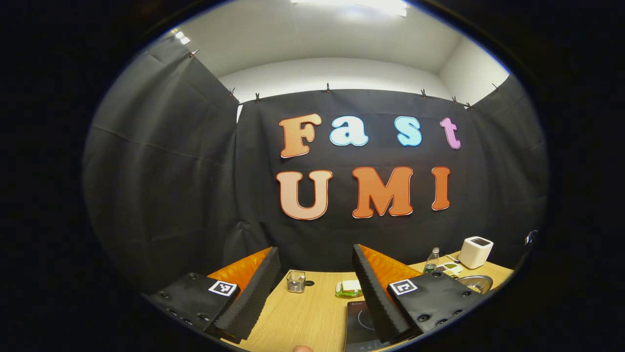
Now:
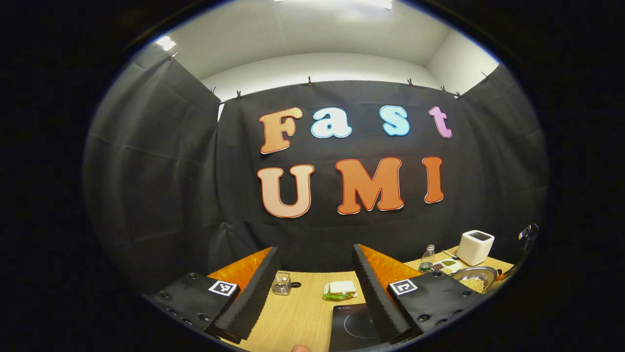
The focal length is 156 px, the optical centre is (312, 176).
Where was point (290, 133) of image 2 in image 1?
[309, 139]
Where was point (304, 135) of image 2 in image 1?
[323, 141]
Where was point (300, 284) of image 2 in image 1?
[313, 283]
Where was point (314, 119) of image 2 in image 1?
[333, 127]
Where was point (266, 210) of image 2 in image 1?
[284, 212]
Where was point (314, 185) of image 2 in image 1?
[331, 190]
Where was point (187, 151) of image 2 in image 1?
[208, 151]
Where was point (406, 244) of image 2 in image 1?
[413, 248]
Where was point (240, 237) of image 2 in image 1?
[255, 237]
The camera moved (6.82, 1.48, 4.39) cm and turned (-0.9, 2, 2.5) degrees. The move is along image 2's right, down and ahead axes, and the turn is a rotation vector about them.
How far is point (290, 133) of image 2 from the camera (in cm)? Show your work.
In image 1: (309, 139)
Lens distortion: too large to triangulate
Depth: about 83.7 cm
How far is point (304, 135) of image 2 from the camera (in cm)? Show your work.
In image 1: (323, 141)
Lens distortion: too large to triangulate
Depth: about 83.4 cm
